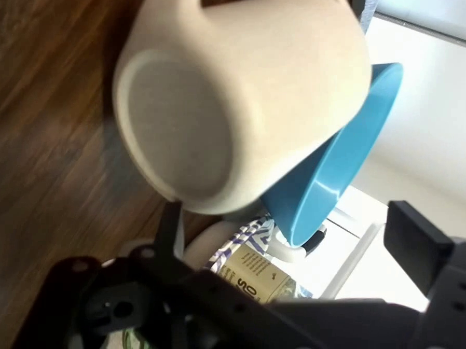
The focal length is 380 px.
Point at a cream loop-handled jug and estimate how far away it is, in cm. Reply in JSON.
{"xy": [243, 73], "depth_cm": 12.7}
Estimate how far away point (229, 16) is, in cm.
13.6
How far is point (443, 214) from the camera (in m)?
1.454
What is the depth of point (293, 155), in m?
0.149
